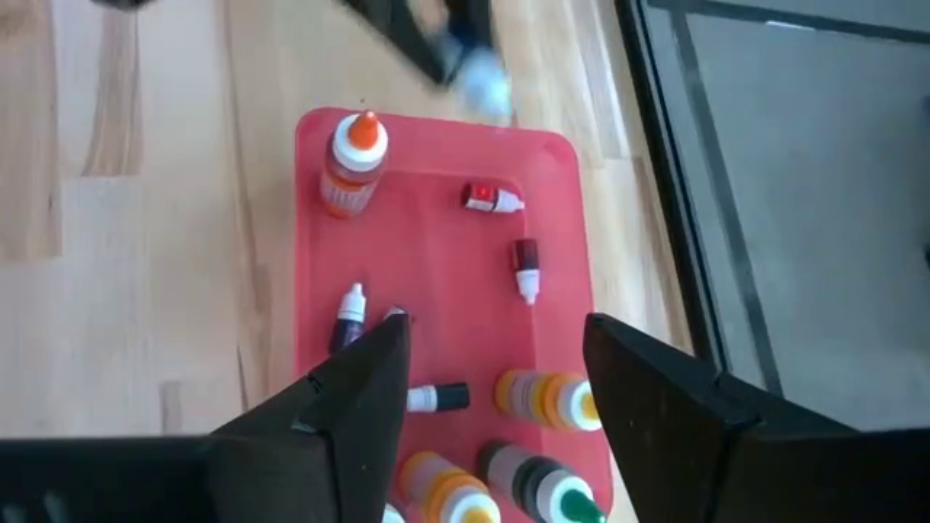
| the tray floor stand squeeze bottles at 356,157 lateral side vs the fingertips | left |
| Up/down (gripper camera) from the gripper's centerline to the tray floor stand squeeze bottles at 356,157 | up |
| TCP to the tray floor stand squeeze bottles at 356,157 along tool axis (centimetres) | 15 |
